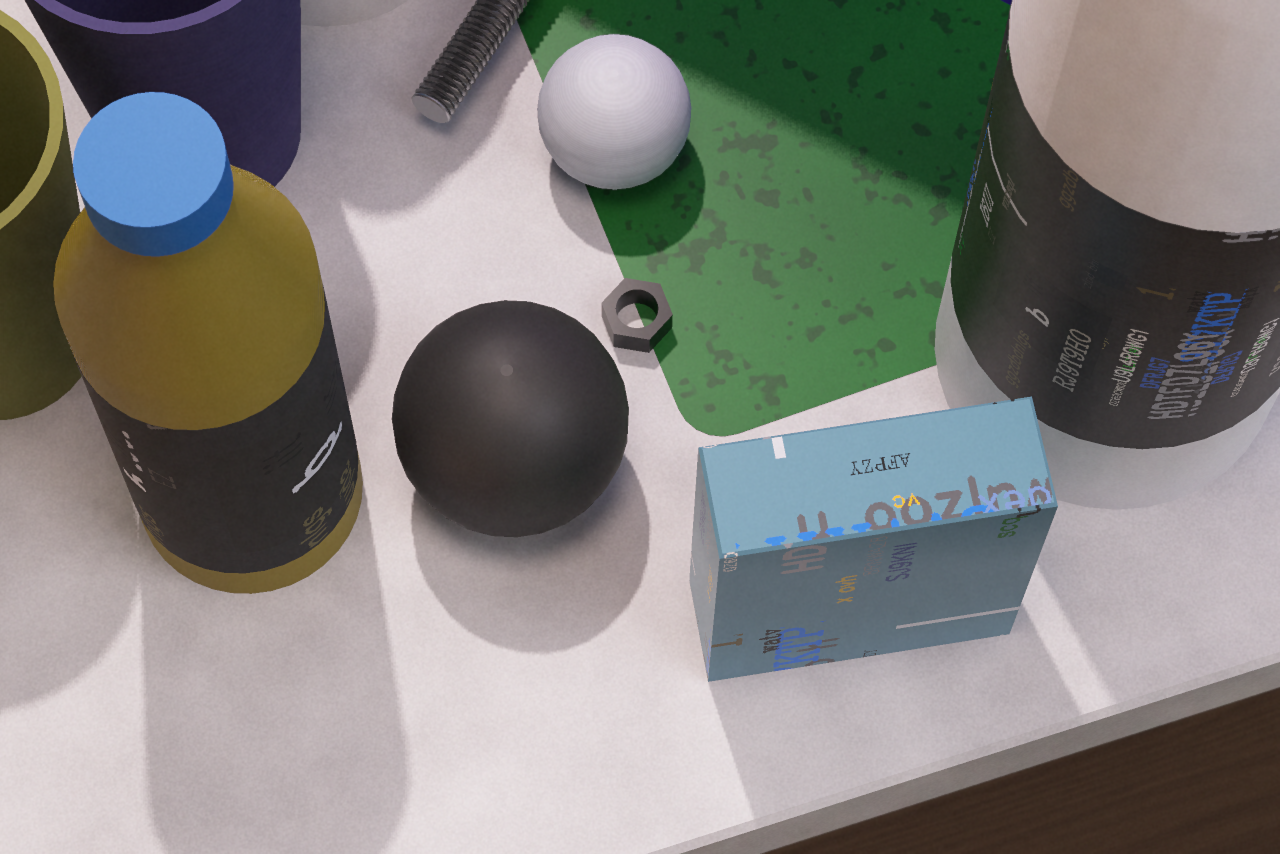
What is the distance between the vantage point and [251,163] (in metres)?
0.751

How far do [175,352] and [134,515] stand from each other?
13.8 centimetres

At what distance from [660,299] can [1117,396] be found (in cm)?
13.1

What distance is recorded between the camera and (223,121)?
2.362ft

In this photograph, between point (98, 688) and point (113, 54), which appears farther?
point (98, 688)

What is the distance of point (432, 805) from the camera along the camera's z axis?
0.711 m

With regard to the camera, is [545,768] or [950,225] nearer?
[545,768]

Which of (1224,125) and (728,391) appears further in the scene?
(728,391)

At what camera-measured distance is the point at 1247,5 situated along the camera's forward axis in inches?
20.69

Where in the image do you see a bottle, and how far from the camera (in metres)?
(207,349), 0.611 metres

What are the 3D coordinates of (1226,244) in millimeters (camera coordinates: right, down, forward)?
(120, -37, 604)

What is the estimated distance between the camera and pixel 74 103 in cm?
78.5

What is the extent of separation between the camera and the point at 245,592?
73.1 cm

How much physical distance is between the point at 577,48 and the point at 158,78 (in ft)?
0.384

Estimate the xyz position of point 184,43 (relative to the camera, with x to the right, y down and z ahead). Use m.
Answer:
(-0.104, -0.088, 0.674)

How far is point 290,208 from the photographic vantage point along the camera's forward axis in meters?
0.632

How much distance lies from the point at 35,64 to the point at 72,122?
120mm

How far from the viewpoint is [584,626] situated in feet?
2.392

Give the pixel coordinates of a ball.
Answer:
(614,111)
